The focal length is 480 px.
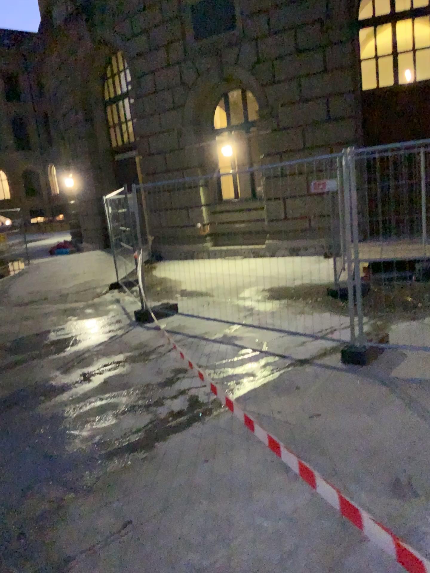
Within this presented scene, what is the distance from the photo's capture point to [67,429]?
362cm

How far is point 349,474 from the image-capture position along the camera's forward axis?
8.93ft

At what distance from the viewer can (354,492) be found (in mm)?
2559

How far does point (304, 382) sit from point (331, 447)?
1062 mm

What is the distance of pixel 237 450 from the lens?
311cm

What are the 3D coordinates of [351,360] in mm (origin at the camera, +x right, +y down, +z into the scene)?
(1262, 735, 4363)

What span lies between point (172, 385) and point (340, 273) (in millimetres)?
1938

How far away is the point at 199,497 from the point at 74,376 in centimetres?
245

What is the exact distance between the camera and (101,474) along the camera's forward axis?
297 centimetres

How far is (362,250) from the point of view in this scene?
171 inches

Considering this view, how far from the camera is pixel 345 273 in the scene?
14.9 ft

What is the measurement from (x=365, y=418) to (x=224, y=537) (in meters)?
1.44

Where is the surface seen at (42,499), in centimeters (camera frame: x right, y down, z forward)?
(-100, 127, 276)

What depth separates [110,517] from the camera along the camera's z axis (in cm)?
256

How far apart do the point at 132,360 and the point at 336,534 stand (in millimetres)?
3098

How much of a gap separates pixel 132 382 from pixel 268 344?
1.48m

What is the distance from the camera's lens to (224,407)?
3773mm

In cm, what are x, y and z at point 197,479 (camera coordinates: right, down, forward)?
(-10, 118, 283)
